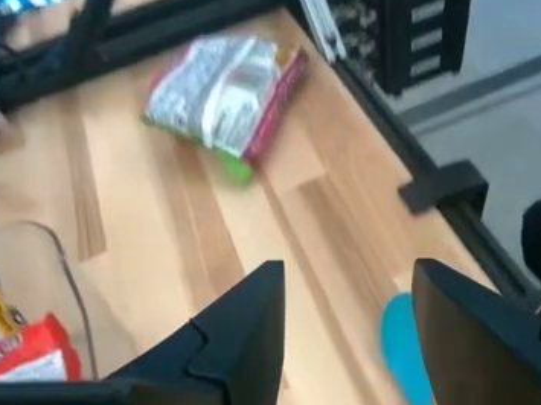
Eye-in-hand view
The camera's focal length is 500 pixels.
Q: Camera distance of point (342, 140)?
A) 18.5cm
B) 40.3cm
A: B)
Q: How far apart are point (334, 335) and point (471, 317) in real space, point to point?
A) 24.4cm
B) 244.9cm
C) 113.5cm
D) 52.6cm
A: A)
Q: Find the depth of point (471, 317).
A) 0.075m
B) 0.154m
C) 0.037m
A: A)
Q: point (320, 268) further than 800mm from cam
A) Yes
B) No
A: B)
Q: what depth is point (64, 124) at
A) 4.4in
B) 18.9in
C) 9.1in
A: B)
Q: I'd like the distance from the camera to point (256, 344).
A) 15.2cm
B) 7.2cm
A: B)
